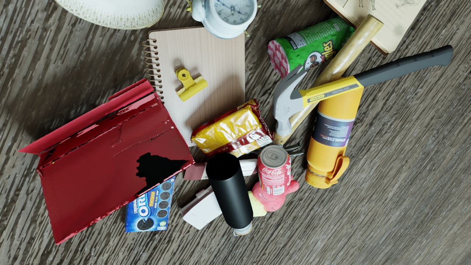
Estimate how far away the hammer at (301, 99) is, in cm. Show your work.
Edges: (276, 125), (453, 48)
Physical size parallel to the image plane ~ 33.1 cm
Size in pixels = sqrt((453 - 276)**2 + (125 - 48)**2) = 193 px
Focal length ~ 340 px
Distance from the camera = focal length * physical size / size in pixels = 340 * 33.1 / 193 = 58.3 cm
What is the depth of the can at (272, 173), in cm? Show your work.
Edges: (274, 144), (274, 195)
Physical size parallel to the image plane ~ 10.0 cm
Size in pixels = 195 - 144 = 51 px
Distance from the camera = focal length * physical size / size in pixels = 340 * 10.0 / 51 = 66.7 cm
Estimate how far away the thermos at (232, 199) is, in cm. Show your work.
Edges: (219, 153), (241, 235)
Physical size parallel to the image plane ~ 16.6 cm
Size in pixels = sqrt((241 - 219)**2 + (235 - 153)**2) = 85 px
Distance from the camera = focal length * physical size / size in pixels = 340 * 16.6 / 85 = 66.4 cm
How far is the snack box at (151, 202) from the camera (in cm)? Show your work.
Edges: (166, 180), (166, 229)
Physical size parallel to the image plane ~ 9.5 cm
Size in pixels = 229 - 180 = 49 px
Distance from the camera = focal length * physical size / size in pixels = 340 * 9.5 / 49 = 65.9 cm
